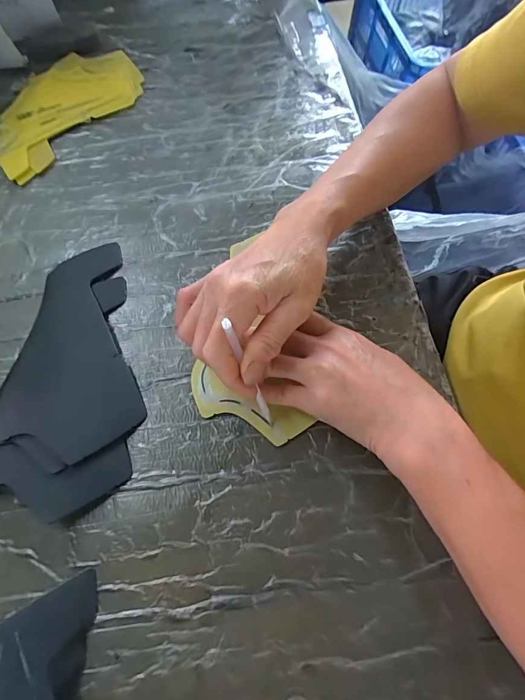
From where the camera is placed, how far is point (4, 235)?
1.172ft

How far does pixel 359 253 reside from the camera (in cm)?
33.9

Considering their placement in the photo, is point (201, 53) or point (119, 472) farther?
point (201, 53)

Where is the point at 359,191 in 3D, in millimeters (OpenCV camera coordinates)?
(71, -117, 263)

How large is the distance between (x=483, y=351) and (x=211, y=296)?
0.244 m

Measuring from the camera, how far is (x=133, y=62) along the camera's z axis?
432 mm

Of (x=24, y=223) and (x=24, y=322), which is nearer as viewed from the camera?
(x=24, y=322)

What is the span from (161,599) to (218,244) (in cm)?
28.8

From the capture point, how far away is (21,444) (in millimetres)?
272

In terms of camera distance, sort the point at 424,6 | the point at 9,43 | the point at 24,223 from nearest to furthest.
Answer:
the point at 24,223 → the point at 9,43 → the point at 424,6

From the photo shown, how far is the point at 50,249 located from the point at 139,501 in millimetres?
253

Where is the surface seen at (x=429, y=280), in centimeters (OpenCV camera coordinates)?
(19.5, -8.2, 43.0)

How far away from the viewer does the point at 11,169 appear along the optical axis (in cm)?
38.0

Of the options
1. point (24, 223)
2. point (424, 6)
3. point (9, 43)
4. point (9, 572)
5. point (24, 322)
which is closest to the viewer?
point (9, 572)

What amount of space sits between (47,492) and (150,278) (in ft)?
0.630

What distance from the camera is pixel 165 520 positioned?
0.884 feet

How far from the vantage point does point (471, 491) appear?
0.203m

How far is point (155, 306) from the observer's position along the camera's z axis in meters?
0.330

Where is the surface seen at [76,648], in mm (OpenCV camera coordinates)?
(-118, 189, 240)

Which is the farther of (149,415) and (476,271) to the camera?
(476,271)

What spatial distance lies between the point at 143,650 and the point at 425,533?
20.0 cm

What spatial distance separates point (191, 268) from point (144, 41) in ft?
1.158

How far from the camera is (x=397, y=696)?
0.763 ft
